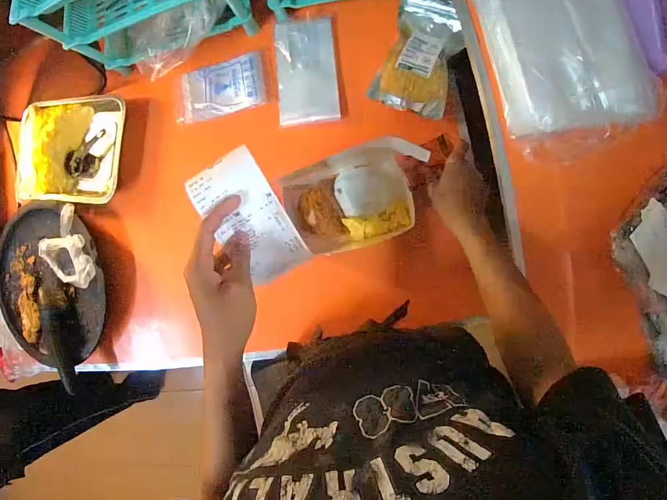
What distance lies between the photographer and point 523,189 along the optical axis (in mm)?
560

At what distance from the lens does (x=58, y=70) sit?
702mm

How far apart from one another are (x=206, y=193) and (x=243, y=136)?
300mm

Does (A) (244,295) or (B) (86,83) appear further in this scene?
(B) (86,83)

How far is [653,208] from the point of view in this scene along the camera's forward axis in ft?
1.54

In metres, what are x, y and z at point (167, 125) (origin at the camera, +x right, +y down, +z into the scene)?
(-0.310, -0.228, 0.692)

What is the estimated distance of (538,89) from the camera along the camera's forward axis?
516 millimetres

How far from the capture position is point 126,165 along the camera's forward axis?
2.343 ft

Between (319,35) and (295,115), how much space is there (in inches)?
6.06

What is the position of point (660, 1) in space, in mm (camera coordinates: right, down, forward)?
(572, -424, 436)

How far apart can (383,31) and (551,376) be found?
0.60 meters

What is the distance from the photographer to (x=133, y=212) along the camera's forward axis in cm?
71.5

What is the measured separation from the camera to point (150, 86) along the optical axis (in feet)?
2.34

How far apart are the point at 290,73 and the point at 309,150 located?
150 mm

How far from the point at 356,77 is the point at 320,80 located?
61mm

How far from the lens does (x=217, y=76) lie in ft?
2.21

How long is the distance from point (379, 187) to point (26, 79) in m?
0.85

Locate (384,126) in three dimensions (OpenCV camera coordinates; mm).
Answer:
(84, -205, 658)

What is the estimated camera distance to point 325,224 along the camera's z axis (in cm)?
65.8
